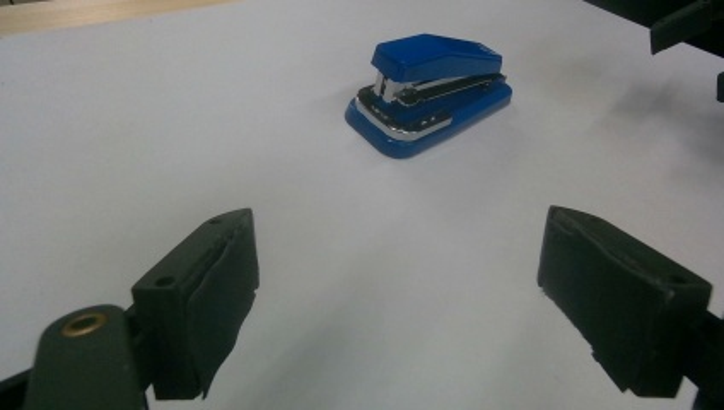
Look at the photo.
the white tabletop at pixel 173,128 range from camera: 212 mm
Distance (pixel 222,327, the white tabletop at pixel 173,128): 171 mm
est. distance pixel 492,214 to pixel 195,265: 173 mm
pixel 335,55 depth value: 296 mm
